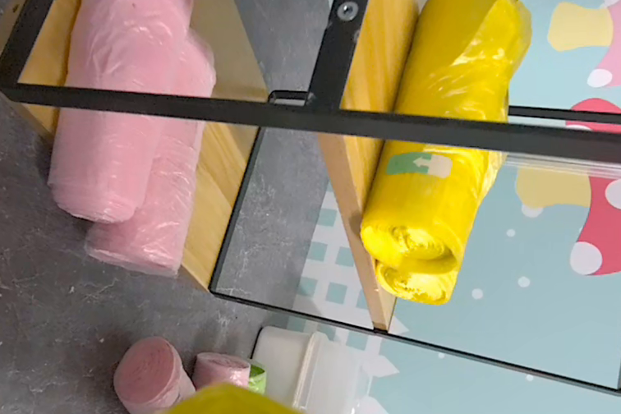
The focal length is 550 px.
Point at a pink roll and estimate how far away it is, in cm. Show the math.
Location: (154, 384)
Edge pixels: (117, 395), (181, 359)
Size in pixels = √((181 − 117)² + (395 − 359)²) = 73 px
Real size ≈ 5.2 cm
Distance from the camera = focal length × real size / size in pixels = 550 × 5.2 / 73 = 39.2 cm
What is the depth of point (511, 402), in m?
0.745
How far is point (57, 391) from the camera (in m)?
0.357
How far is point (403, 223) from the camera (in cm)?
24.1
